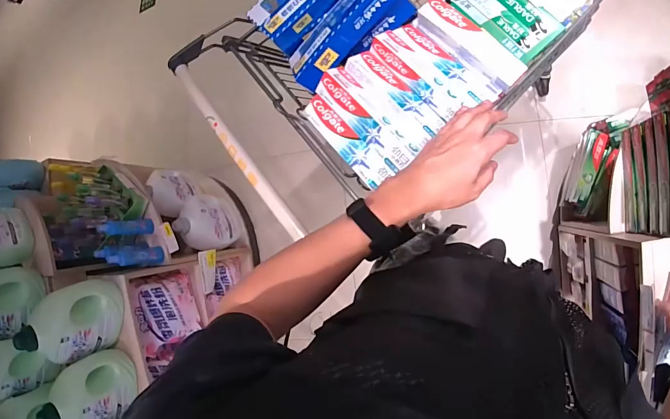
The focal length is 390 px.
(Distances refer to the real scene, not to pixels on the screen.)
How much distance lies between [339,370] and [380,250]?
0.778 feet

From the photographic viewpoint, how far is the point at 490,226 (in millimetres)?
1483

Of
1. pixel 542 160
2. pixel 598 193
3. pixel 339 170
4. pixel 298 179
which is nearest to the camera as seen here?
pixel 339 170

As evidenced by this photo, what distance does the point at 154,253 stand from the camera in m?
1.094

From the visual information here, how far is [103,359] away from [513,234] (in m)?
1.475

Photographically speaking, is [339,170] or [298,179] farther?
[298,179]

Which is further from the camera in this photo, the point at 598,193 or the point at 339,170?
the point at 598,193

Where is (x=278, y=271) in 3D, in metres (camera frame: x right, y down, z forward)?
(-0.059, 0.063, 0.400)

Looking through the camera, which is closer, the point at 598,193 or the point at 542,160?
the point at 598,193

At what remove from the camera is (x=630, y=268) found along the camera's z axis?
2.317 feet

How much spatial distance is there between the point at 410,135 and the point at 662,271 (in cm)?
55.9

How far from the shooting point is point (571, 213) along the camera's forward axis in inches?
47.31

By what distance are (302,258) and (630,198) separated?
0.775 meters

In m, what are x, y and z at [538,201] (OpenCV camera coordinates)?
(0.777, -0.034, 1.370)

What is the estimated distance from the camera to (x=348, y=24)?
22.95 inches

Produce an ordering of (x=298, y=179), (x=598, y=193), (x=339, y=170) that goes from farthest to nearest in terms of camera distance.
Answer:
(x=298, y=179) → (x=598, y=193) → (x=339, y=170)

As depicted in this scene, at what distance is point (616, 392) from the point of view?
246 mm

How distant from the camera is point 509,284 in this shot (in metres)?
0.357

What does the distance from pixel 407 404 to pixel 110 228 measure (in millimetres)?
1041

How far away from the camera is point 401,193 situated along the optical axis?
0.423m

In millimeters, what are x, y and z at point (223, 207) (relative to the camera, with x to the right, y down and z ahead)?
(-448, -11, 1540)

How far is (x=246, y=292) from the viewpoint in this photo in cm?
39.5

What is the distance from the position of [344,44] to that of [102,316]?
872 millimetres
